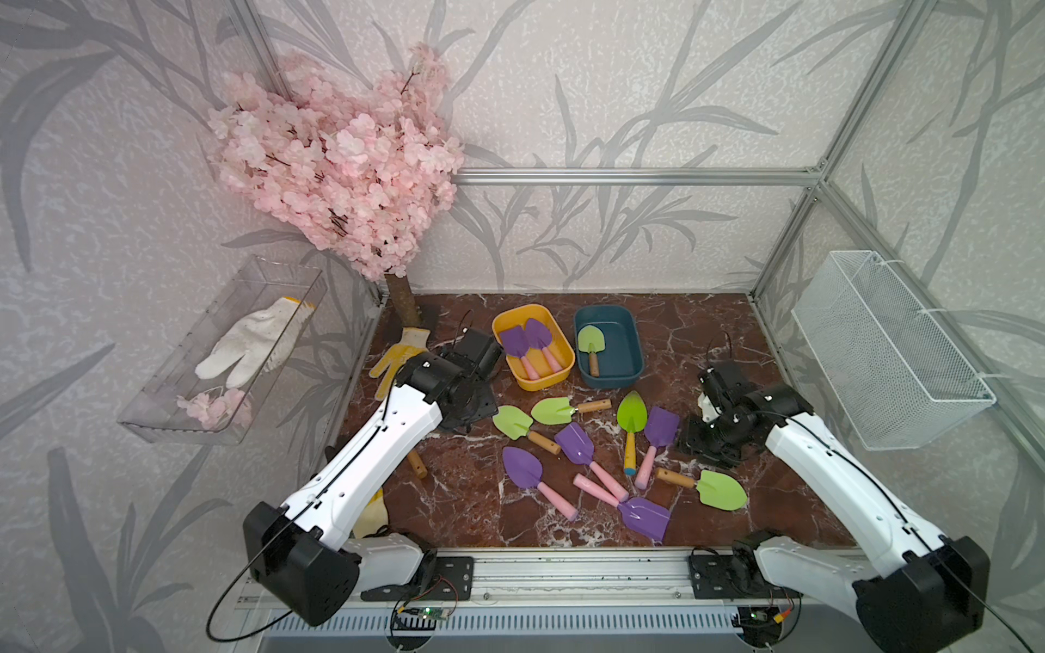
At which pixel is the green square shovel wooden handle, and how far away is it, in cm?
(590, 339), 110.8 cm
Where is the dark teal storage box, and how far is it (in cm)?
(621, 364), 104.6 cm
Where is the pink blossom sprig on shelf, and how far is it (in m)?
(221, 411), 0.600 m
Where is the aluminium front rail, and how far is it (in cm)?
(649, 580), 76.4 cm
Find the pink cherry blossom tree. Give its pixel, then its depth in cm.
(363, 166), 67.3 cm
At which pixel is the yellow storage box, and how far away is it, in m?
(538, 353), 1.085 m
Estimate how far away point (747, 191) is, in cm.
102.1
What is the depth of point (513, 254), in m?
1.171
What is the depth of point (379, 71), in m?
0.801
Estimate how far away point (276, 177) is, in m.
0.687
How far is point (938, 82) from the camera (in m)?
0.702
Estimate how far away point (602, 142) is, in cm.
93.1
